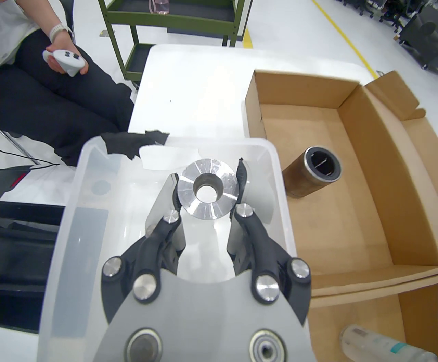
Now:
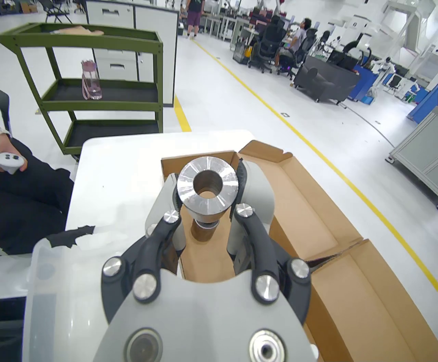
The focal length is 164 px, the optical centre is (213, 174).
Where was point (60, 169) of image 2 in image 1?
[121, 84]
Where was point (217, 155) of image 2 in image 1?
[334, 82]
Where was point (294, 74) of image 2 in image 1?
[401, 26]
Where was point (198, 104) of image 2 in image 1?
[272, 41]
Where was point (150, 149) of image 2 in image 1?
[230, 66]
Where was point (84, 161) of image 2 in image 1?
[151, 67]
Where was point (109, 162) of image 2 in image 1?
[180, 73]
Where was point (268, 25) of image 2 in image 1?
out of view
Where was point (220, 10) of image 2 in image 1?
out of view
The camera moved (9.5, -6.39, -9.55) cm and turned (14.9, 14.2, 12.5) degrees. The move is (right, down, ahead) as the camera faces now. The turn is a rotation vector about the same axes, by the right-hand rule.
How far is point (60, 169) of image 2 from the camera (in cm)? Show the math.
In image 1: (121, 84)
Lens distortion: too large to triangulate
Depth by eye ≈ 58.1 cm
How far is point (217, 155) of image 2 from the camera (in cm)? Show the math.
In image 1: (334, 82)
Lens distortion: too large to triangulate
Depth by eye ≈ 45.4 cm
